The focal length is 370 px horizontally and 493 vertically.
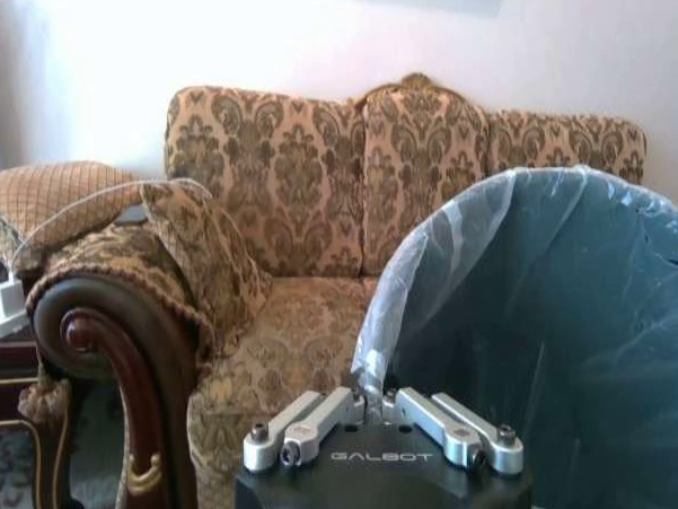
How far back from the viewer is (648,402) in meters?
0.241

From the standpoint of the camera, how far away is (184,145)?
1319 millimetres

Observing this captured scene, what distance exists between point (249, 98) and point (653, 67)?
1987 millimetres

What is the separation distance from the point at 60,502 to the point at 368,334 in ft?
4.170

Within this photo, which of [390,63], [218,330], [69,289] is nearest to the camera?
[69,289]

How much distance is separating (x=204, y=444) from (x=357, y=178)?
35.05 inches

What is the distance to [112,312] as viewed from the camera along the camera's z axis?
0.829 meters

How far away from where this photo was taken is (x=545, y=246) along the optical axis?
0.262 metres

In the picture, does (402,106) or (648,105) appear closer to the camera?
(402,106)

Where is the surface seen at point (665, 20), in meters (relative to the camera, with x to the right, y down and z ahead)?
(1.608, -0.862, 1.757)

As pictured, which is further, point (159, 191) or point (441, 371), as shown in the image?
point (159, 191)

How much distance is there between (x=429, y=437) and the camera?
0.508ft

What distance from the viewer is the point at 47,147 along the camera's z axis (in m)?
1.551

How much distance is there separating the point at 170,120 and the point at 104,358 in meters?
0.711

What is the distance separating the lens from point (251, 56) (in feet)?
5.154

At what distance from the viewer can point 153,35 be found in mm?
1510

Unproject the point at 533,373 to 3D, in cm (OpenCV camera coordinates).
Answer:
(16.1, 7.3, 29.5)

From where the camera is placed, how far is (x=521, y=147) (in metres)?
1.497

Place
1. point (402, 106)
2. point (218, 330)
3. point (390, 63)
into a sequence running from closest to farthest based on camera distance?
point (218, 330) < point (402, 106) < point (390, 63)

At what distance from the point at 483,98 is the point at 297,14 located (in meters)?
0.904

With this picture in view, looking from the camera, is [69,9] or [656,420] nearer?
[656,420]

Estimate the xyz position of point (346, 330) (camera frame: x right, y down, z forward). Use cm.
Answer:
(2.4, 16.7, 108.4)

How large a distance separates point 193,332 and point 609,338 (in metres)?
0.894
